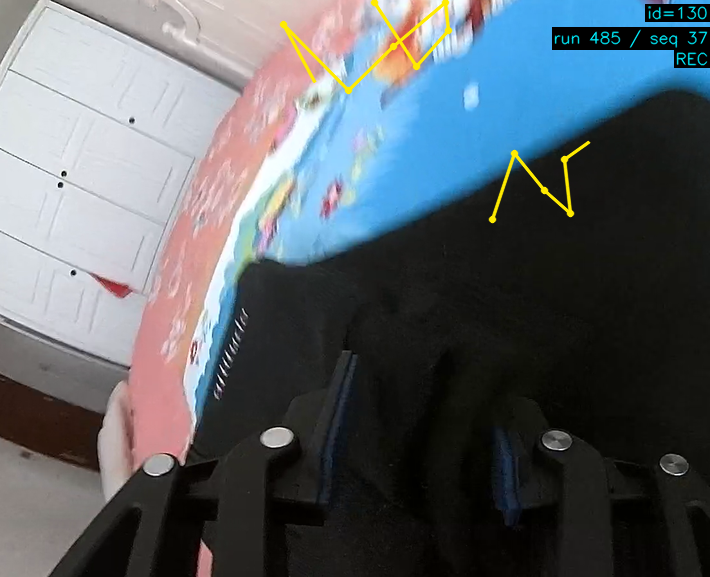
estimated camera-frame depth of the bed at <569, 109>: 157 millimetres
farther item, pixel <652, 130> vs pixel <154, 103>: pixel <154, 103>
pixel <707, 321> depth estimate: 85 millimetres
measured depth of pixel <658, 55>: 117 millimetres
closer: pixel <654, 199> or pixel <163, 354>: pixel <654, 199>
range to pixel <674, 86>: 109 millimetres
